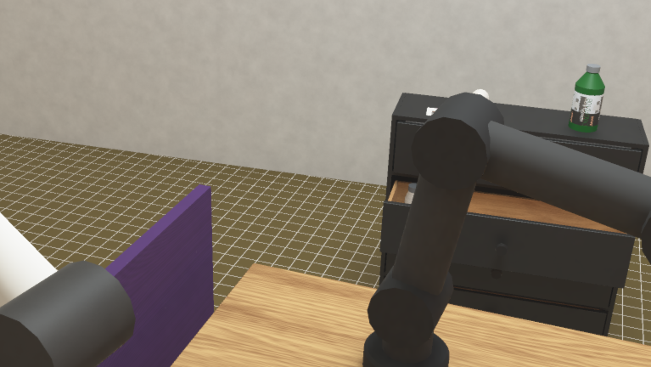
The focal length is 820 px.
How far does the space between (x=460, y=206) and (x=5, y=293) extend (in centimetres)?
51.9

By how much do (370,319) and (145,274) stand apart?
0.321 meters

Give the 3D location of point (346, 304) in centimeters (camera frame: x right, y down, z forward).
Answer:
(3.1, 17.6, 119.5)

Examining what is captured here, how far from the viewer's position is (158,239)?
1129mm

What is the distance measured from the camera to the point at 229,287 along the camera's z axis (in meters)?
2.564

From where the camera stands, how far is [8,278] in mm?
569

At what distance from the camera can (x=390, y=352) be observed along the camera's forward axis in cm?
102.8

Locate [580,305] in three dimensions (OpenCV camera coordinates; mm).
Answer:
(629, 300, 2022)

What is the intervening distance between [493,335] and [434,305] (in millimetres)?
209

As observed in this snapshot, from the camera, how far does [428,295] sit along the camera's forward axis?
0.972m

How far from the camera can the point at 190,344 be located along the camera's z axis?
1.096 meters

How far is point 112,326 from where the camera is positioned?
21.35 inches

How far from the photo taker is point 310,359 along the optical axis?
107.6 centimetres

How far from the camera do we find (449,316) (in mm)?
1177

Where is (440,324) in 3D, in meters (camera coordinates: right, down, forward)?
(0.161, 0.199, 1.158)
